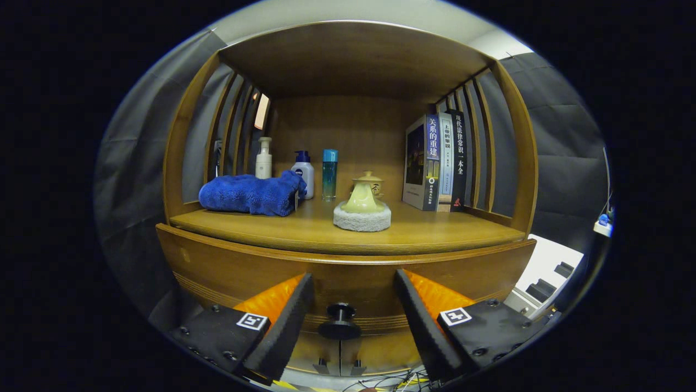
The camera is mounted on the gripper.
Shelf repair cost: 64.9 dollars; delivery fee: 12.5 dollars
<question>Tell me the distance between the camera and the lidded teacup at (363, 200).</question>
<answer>The camera is 0.236 m from the lidded teacup at (363, 200).</answer>
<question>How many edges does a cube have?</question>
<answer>12 edges</answer>
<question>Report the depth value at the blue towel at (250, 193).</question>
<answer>0.247 m.</answer>
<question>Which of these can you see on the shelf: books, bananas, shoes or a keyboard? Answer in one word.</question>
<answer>Books</answer>
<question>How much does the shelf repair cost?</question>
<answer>64.9 dollars</answer>
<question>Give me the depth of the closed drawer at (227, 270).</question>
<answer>Close to 0.144 m.</answer>
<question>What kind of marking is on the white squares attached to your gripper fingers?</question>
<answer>A black-and-white square tag pattern</answer>
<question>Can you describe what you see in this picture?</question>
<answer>A wooden cabinet with an open shelf holds a folded cloth, some bottles, a lidded vessel and a few upright books, with two gripper fingers in the foreground.</answer>
